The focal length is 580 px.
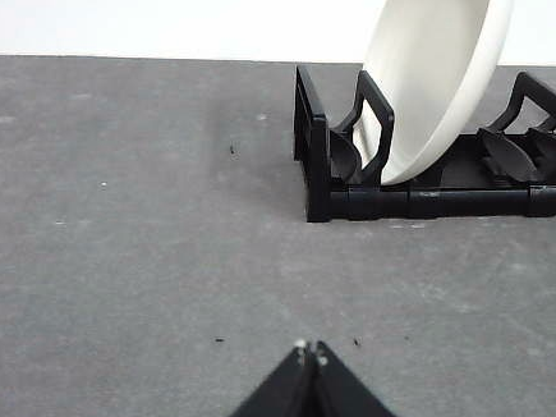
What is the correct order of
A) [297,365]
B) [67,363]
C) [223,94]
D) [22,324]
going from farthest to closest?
1. [223,94]
2. [22,324]
3. [67,363]
4. [297,365]

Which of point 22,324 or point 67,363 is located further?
point 22,324

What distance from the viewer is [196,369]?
11.45 inches

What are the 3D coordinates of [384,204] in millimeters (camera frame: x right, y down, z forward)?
(77, -3, 418)

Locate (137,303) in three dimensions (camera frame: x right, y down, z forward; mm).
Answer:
(-80, 55, 334)

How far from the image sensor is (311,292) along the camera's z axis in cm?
34.7

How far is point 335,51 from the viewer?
0.758 m

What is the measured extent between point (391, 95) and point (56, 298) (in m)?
0.300

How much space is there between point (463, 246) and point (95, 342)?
24.4cm

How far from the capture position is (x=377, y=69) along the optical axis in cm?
50.0

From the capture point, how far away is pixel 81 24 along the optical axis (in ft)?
2.382

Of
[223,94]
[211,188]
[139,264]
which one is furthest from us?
[223,94]

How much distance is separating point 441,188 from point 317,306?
0.154m

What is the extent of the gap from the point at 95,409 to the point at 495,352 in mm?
205

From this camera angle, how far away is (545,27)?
2.490ft

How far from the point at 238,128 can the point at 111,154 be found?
0.394ft

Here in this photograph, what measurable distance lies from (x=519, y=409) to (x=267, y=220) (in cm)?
21.1

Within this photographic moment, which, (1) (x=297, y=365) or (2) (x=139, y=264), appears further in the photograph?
(2) (x=139, y=264)

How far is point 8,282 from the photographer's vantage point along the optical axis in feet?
1.146

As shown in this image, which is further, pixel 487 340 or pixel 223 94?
pixel 223 94

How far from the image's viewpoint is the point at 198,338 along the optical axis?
1.018ft

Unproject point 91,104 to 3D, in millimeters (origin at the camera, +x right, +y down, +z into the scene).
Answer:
(-186, -104, 602)

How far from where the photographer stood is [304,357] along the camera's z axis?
0.119 metres
